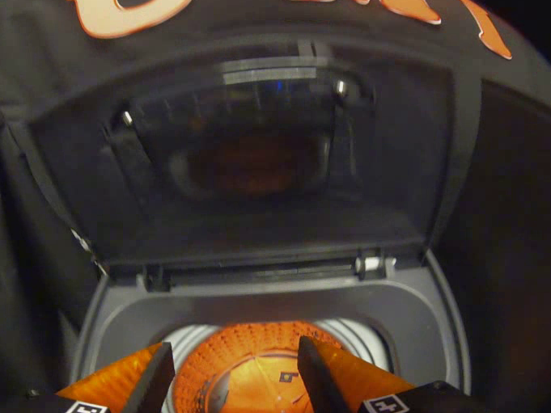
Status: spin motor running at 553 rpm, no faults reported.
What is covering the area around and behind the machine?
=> Dark fabric, with some orange shapes on it near the top, surrounds the machine.
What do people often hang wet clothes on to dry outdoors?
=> A clothesline
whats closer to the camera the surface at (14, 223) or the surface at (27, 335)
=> surface at (27, 335)
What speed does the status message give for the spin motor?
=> 553 rpm
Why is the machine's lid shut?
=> The lid isn't shut; it is raised open.
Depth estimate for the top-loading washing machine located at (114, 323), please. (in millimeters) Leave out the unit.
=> 301
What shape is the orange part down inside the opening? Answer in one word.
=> Round
